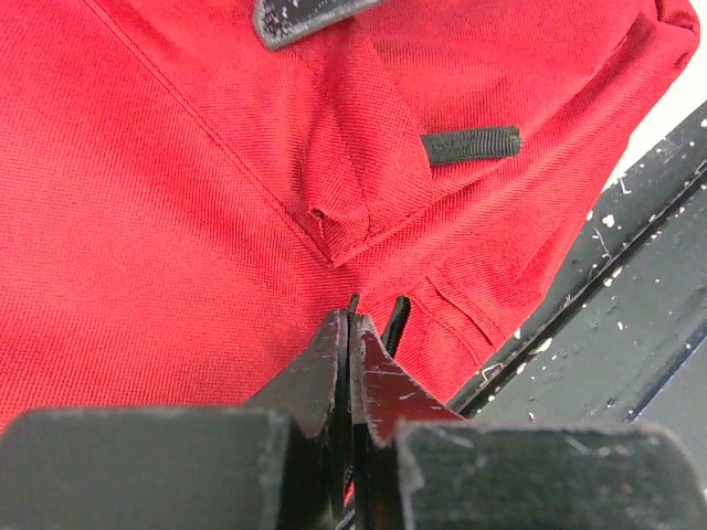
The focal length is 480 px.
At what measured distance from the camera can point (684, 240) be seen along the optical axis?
29.3 centimetres

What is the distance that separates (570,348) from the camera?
264 mm

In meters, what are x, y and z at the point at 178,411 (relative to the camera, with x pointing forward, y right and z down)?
(0.034, -0.013, 0.011)

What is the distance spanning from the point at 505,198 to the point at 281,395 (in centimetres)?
14.5

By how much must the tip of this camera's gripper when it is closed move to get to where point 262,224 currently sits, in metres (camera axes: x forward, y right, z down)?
(0.031, -0.033, -0.035)

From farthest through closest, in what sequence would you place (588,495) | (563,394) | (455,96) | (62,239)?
(563,394) → (455,96) → (62,239) → (588,495)

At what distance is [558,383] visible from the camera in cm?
25.7

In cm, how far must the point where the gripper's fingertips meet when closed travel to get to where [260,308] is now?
4.3

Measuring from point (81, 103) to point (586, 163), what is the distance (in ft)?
0.685

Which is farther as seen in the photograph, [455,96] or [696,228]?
[696,228]

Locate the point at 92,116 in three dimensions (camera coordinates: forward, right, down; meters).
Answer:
(0.165, -0.092, -0.052)

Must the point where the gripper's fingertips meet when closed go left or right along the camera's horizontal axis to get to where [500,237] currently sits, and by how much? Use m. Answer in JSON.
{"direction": "right", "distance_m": 0.068}

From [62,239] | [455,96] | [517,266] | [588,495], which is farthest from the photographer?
[517,266]

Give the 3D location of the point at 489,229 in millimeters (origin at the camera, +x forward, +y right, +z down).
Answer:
(208, 59, -16)

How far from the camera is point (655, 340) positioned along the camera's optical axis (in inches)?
10.78

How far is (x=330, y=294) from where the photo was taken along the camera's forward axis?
18.5cm

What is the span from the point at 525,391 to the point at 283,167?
17.2 cm

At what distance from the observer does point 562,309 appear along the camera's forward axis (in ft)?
0.933

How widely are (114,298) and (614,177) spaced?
0.295 m

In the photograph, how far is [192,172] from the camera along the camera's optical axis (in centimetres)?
17.5

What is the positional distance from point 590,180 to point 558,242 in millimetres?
32

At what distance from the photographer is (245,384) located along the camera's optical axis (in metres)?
0.171

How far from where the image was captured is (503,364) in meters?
0.258

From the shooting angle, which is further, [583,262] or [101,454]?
[583,262]

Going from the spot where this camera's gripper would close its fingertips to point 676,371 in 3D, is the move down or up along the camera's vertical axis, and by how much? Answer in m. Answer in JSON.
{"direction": "down", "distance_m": 0.041}

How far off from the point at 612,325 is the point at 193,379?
0.229 meters

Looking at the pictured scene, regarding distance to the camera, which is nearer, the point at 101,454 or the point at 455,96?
the point at 101,454
